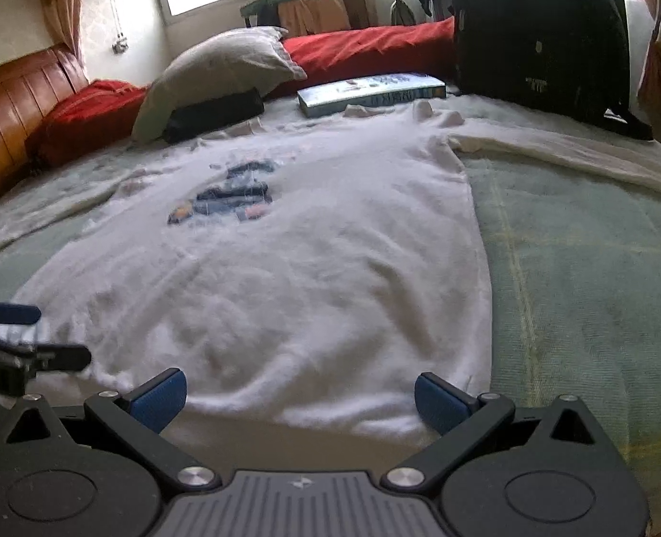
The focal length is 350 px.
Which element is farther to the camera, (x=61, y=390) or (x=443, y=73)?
(x=443, y=73)

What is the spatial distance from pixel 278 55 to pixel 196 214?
1.984 feet

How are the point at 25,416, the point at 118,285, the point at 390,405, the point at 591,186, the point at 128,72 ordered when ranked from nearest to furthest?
1. the point at 25,416
2. the point at 390,405
3. the point at 118,285
4. the point at 591,186
5. the point at 128,72

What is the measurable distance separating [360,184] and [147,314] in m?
0.19

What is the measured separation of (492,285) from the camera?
0.19 meters

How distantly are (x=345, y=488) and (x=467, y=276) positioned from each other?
0.530 feet

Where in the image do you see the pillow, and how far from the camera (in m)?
(218, 73), 0.692 m

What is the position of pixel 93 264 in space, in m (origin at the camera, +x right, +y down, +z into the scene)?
(-0.213, -0.007, 0.270)

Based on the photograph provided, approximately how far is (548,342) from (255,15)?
2.27 meters

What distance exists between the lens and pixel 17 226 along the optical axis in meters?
0.46

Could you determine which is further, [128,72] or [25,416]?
[128,72]

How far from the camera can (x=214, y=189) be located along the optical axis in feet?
1.14

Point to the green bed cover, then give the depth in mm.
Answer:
(591, 269), 187 mm

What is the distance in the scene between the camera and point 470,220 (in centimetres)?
22.4

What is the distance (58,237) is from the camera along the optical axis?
1.169 ft

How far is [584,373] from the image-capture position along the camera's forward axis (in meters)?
0.14

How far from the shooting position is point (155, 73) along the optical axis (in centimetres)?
206.9

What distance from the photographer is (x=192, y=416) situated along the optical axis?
0.490ft

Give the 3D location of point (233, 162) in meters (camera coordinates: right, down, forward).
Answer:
(-0.114, -0.128, 0.402)
